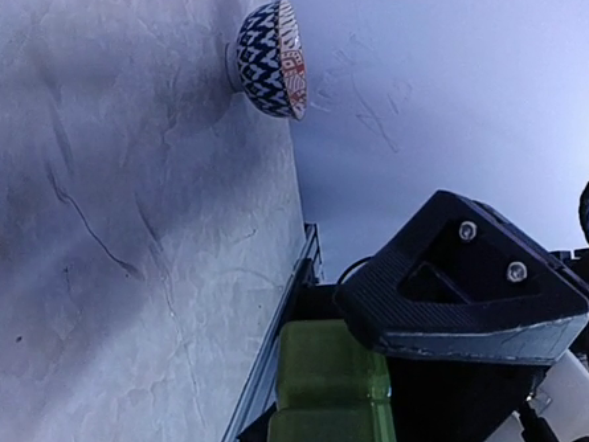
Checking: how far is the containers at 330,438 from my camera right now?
That's 7.6 centimeters.
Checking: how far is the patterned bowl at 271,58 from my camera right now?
That's 35.8 centimeters.
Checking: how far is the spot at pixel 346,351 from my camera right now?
That's 9.9 centimeters.
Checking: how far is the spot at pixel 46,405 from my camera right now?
That's 14.9 centimeters.
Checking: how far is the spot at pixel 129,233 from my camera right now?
That's 22.7 centimeters.
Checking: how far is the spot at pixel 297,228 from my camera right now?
That's 64.4 centimeters.
